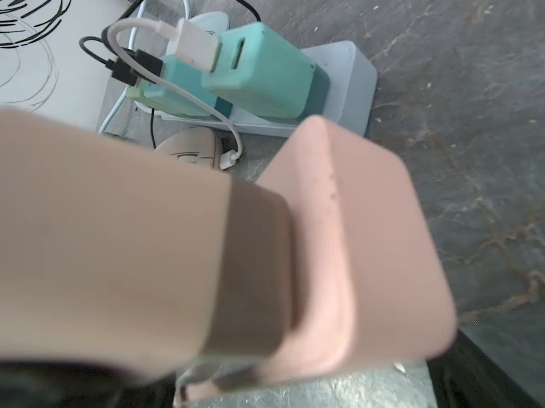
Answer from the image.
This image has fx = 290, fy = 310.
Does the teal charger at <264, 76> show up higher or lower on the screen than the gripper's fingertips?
In the picture, the teal charger at <264, 76> appears higher than the gripper's fingertips.
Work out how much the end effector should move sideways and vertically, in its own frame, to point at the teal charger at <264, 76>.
Move the gripper 1.7 cm left and 6.6 cm up.
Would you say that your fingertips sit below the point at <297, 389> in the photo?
Nope.
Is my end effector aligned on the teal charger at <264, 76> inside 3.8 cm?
nope
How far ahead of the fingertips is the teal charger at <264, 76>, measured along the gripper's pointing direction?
Around 5.2 cm forward.
